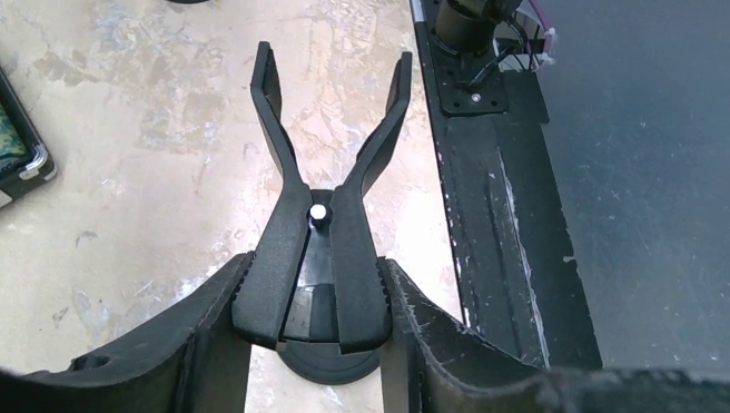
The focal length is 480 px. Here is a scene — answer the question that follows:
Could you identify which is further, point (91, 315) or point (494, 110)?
point (494, 110)

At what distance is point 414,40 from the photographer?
0.543 metres

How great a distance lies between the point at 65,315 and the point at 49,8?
35.4 centimetres

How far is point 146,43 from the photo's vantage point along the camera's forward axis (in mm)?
506

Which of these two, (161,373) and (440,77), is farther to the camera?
(440,77)

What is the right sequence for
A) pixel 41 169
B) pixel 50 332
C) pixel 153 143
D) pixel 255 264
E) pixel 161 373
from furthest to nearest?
1. pixel 153 143
2. pixel 41 169
3. pixel 50 332
4. pixel 255 264
5. pixel 161 373

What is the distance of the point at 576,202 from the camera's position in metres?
0.475

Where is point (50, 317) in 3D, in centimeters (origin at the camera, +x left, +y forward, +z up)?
(26.7, 39.3, -9.5)

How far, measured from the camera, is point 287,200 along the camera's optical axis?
0.124 m

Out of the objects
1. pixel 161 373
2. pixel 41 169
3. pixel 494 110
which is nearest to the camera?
pixel 161 373

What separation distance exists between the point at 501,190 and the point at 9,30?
555 mm

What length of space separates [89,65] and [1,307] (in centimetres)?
25.7

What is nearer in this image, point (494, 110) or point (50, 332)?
point (50, 332)

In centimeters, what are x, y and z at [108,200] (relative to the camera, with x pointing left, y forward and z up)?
(24.2, 43.6, 0.5)

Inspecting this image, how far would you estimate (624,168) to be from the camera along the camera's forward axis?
0.494m

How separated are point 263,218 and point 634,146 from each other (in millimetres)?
387

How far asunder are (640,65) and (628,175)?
0.148 meters

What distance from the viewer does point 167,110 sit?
0.478m

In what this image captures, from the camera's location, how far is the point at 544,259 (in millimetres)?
449

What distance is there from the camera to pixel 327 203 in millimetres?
124

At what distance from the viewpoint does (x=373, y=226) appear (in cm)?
45.2

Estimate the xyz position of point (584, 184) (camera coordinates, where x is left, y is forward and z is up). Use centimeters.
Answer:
(-21.7, 48.3, 2.2)

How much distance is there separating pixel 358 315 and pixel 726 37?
0.675 meters
